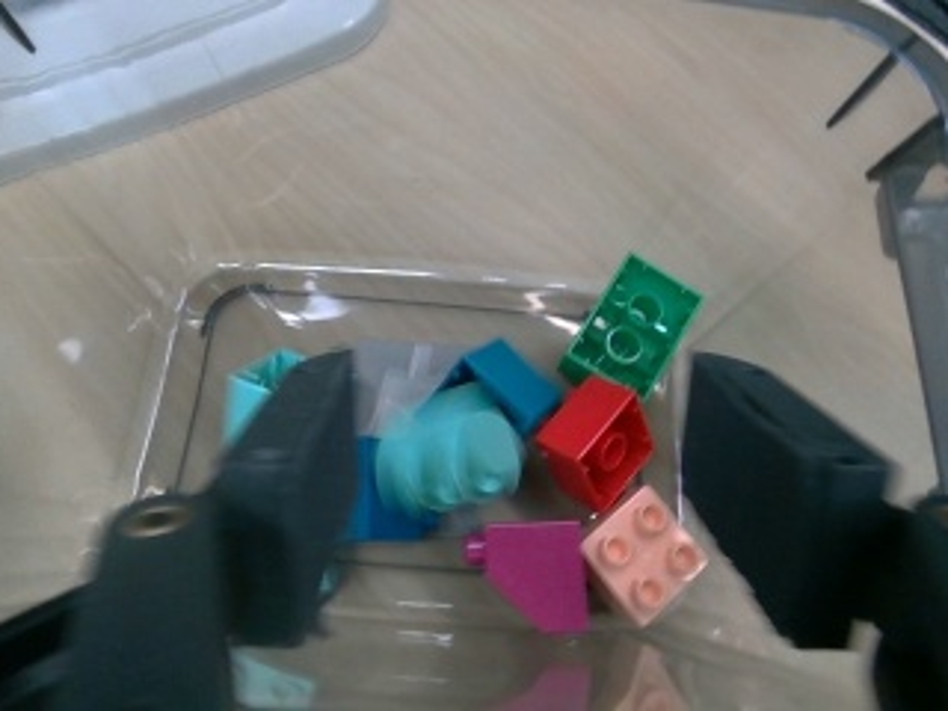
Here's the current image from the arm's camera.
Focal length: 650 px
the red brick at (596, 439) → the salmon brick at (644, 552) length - 39 mm.
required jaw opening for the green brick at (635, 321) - 32 mm.
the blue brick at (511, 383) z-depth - 221 mm.
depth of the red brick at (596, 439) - 203 mm.
